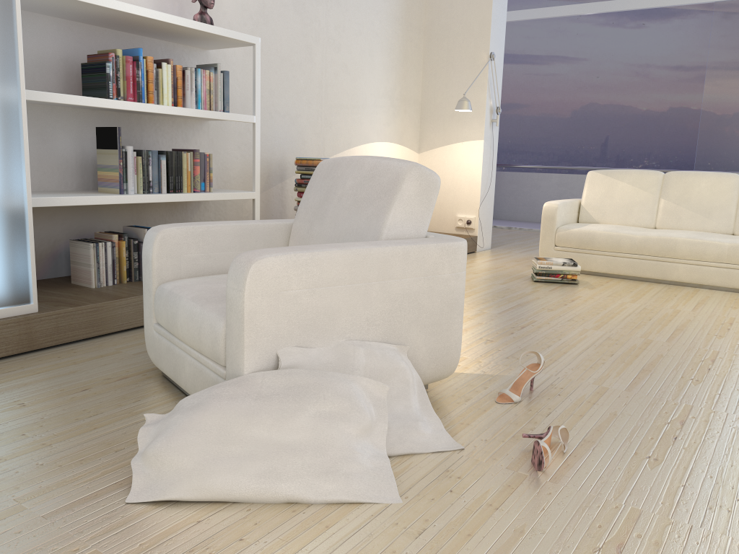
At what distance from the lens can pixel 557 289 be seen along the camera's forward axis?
14.8 feet

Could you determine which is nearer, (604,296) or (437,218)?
(604,296)

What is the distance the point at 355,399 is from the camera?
1.74 metres

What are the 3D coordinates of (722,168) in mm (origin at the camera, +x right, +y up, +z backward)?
(4041, 1242, -7320)

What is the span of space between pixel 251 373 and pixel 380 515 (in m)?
0.53

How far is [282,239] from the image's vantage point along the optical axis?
2678mm

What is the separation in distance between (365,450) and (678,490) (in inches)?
33.2

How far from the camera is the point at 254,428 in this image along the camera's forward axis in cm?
163

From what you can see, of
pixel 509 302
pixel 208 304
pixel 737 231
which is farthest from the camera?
pixel 737 231

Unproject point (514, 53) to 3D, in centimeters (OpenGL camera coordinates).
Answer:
(279, 429, -1229)

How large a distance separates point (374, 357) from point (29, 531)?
3.31 ft

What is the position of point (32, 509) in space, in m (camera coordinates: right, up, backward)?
(-0.79, -0.55, -1.51)

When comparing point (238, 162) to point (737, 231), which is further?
point (737, 231)

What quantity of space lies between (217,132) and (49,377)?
233 cm

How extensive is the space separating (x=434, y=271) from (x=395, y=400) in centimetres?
46

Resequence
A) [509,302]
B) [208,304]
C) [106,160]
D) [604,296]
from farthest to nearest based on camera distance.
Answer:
[604,296]
[509,302]
[106,160]
[208,304]

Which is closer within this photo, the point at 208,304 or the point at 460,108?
the point at 208,304

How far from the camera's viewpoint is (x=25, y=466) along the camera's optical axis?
5.63ft

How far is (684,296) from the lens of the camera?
4435 millimetres

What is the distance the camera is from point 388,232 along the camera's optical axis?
2.20 meters

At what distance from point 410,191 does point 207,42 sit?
90.1 inches

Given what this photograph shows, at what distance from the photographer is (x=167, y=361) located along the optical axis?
90.9 inches

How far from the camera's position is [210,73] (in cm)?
368
